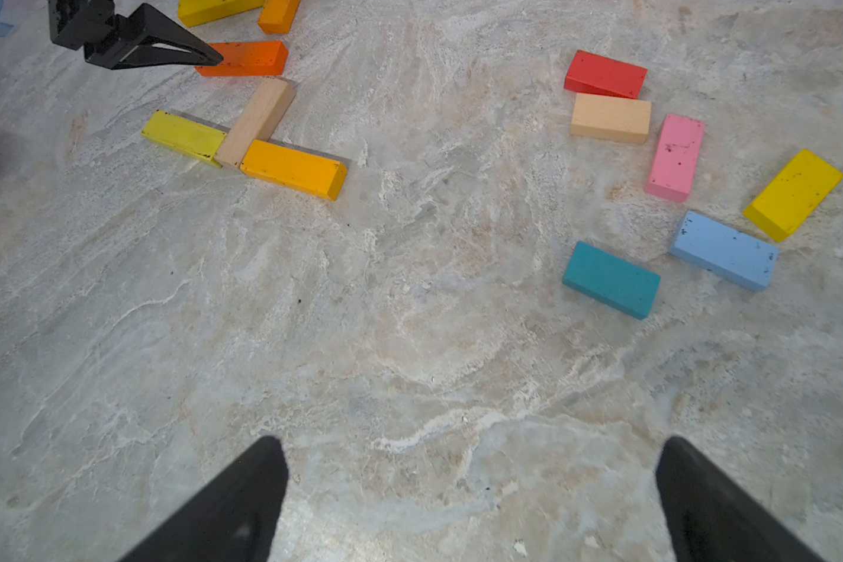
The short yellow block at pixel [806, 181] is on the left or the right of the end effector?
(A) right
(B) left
A
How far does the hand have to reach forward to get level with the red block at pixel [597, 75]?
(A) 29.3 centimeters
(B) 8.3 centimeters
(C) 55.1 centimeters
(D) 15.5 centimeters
A
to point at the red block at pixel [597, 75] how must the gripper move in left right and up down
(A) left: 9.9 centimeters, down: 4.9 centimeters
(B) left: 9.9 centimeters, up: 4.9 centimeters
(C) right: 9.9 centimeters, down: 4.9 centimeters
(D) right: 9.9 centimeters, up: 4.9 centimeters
D
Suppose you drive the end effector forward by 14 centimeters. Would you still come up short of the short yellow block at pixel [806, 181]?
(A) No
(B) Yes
B
